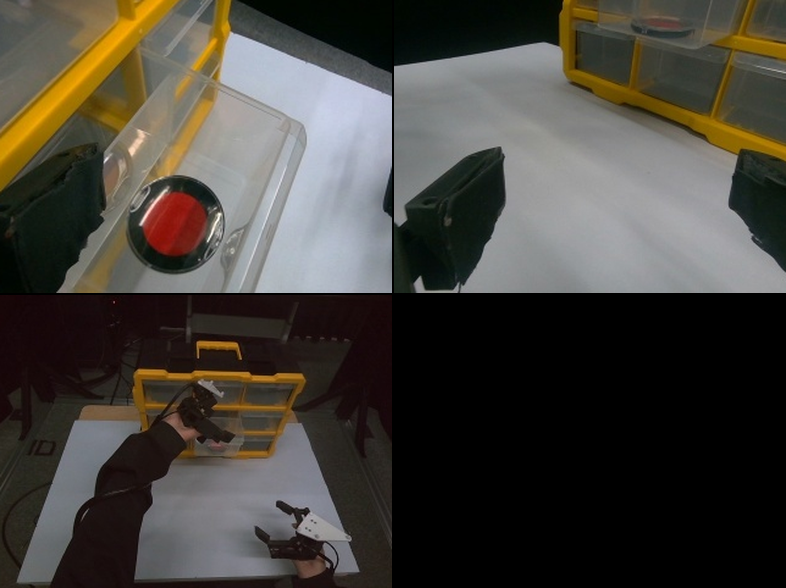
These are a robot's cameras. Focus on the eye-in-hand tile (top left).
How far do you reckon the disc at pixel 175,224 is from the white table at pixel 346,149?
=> about 287 mm
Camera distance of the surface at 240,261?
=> about 105 mm
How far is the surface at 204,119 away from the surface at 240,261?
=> about 92 mm
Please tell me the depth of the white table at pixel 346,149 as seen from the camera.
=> about 364 mm
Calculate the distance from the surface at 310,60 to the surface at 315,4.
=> about 232 mm
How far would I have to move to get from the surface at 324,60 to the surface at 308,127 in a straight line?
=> about 1040 mm
